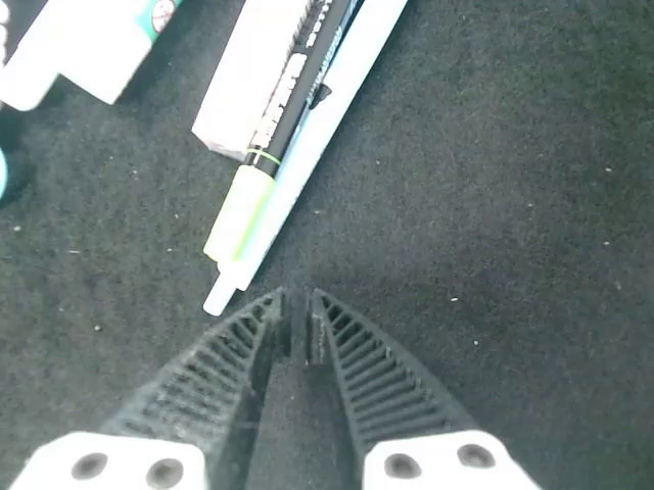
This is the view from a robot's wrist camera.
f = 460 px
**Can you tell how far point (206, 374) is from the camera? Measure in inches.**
About 3.8 in

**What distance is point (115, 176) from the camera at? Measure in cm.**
About 14.1 cm

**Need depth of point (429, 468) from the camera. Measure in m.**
About 0.073 m

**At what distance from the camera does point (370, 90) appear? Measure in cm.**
About 14.2 cm

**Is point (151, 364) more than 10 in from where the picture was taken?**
No

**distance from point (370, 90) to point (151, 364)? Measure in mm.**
About 107 mm

